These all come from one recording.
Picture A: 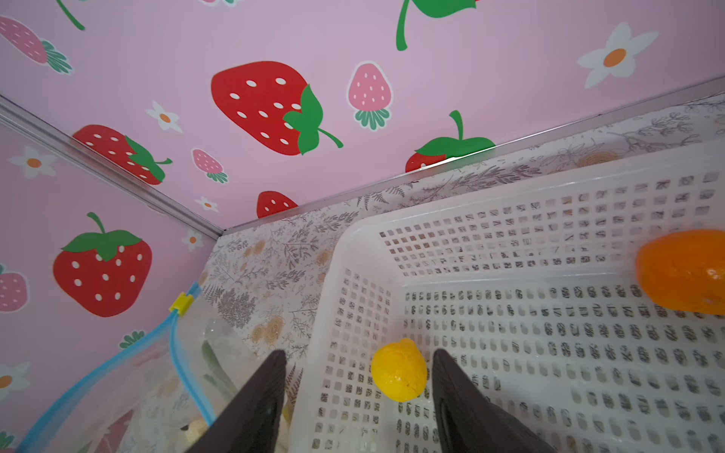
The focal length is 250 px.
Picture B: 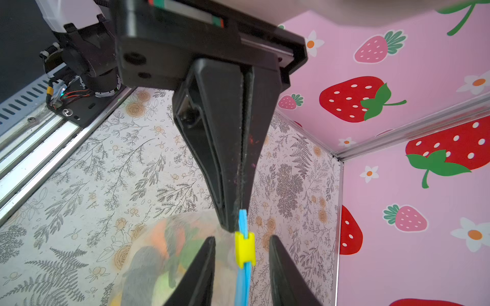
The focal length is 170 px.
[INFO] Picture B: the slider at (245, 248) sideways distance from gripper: right 0.2 centimetres
